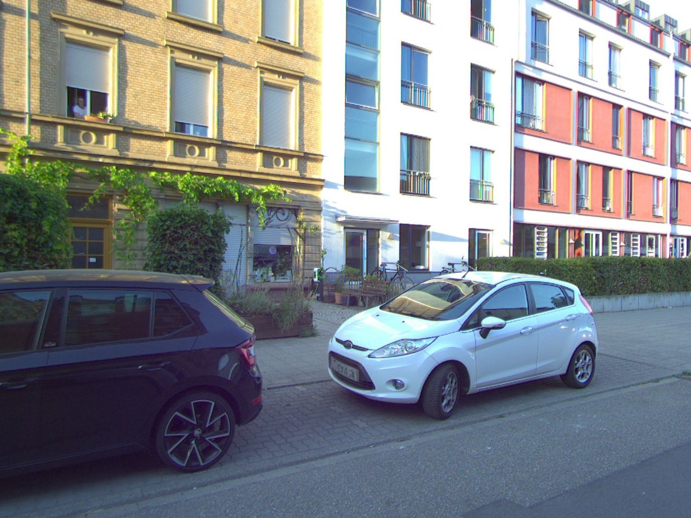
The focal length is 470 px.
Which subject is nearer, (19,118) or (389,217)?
(19,118)

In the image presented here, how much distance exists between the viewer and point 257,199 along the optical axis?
15.2 meters

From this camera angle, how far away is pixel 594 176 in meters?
26.3

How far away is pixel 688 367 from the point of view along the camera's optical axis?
24.5 feet

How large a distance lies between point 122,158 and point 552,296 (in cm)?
1218

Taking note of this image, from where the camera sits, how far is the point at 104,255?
1380cm

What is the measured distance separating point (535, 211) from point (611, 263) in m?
8.94

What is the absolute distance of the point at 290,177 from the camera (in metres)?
16.4

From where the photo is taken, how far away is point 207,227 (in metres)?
8.34

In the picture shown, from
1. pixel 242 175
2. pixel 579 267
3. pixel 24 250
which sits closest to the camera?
pixel 24 250

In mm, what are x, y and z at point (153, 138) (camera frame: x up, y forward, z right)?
(3505, 14261, -5803)

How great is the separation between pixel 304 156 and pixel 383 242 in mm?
4462

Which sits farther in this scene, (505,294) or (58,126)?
(58,126)

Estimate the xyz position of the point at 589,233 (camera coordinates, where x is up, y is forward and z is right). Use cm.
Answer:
(133, 2620, 1351)

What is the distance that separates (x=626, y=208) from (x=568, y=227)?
5.93 m

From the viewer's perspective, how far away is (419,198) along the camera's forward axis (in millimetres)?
19516

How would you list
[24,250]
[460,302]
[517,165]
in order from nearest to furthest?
[460,302] → [24,250] → [517,165]

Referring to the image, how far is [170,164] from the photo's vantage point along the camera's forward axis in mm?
14297

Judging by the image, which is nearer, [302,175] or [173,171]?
[173,171]

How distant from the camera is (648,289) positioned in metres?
16.1

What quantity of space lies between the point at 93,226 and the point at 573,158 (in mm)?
23275

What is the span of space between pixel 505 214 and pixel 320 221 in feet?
32.6

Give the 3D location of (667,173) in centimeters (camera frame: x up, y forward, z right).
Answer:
(525, 3046, 2075)
